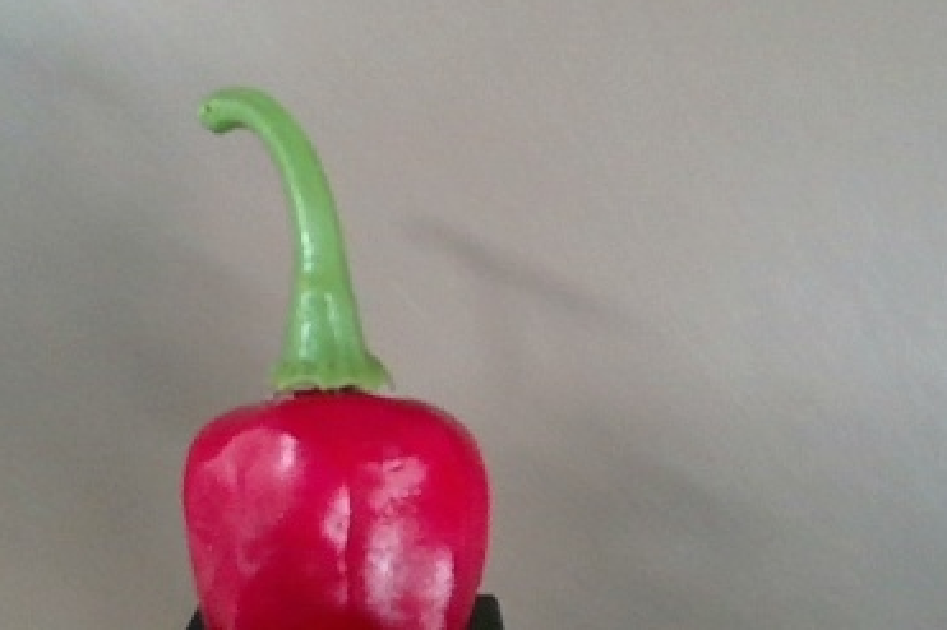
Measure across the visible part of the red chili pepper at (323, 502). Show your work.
Actual size ≈ 3.9 cm
Edges: (185, 502), (491, 502)
Size in pixels = 491 − 185 = 306 px
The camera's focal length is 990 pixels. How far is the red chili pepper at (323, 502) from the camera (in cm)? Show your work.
Depth = focal length × actual size ÷ size in pixels = 990 × 3.9 ÷ 306 = 12.6 cm
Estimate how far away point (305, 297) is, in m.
0.140
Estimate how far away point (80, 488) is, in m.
0.257
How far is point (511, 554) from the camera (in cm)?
25.2
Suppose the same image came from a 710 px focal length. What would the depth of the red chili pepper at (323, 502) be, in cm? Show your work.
Depth = focal length × actual size ÷ size in pixels = 710 × 3.9 ÷ 306 = 9.0 cm
